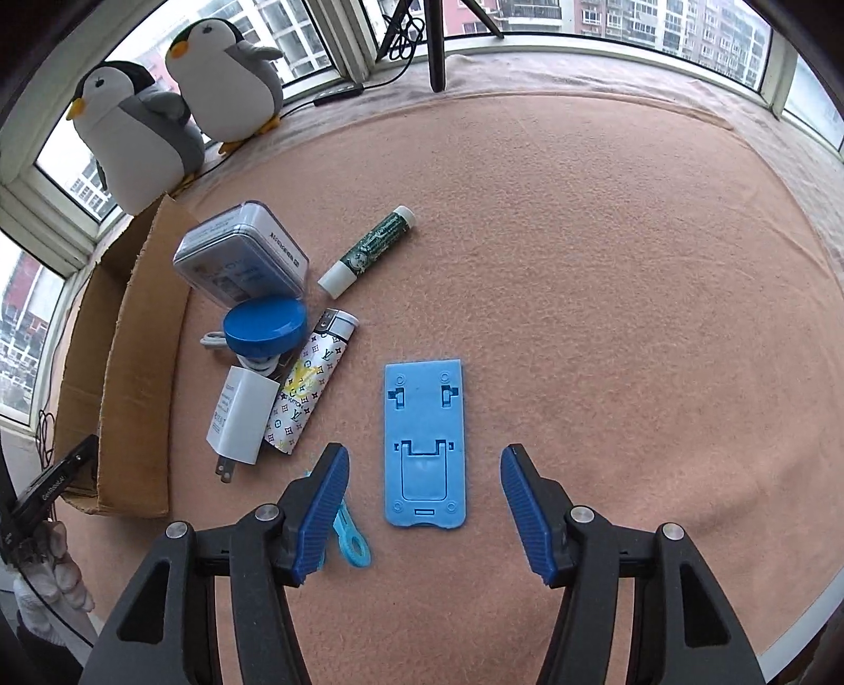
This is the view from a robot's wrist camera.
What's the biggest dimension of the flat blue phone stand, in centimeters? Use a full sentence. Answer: Along its longest axis, the flat blue phone stand measures 8cm.
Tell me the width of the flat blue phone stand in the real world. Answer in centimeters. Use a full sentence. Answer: From the image, the width of the flat blue phone stand is estimated at 4cm.
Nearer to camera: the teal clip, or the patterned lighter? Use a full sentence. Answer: Measured from the camera, the closer of the teal clip and the patterned lighter is the teal clip.
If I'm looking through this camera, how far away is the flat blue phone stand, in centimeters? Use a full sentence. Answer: The distance between the camera and the flat blue phone stand comes out to 14cm.
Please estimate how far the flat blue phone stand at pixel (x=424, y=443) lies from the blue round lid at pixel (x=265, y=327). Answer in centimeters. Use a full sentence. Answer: The segment joining the flat blue phone stand and the blue round lid has a length of 10cm.
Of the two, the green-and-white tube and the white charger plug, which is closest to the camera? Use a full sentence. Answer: When the green-and-white tube and the white charger plug are compared by distance to the camera, the closer is the white charger plug.
